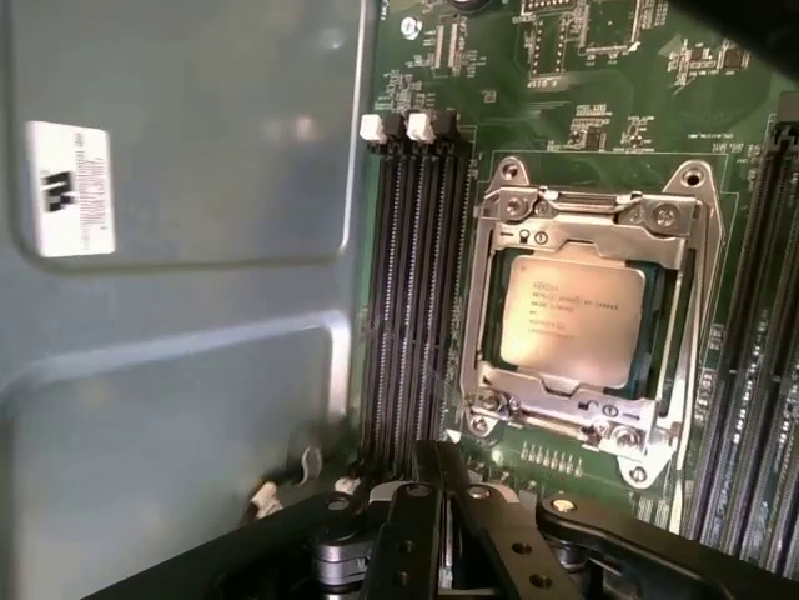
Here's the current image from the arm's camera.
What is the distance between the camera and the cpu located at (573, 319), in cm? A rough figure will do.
Roughly 16cm
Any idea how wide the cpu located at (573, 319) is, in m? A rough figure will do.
Roughly 0.04m
